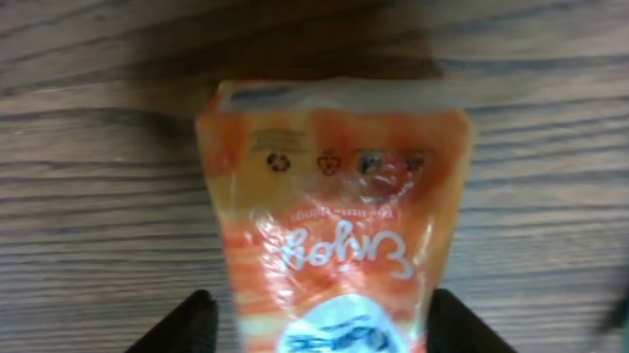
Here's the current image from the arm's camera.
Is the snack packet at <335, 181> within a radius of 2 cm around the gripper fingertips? no
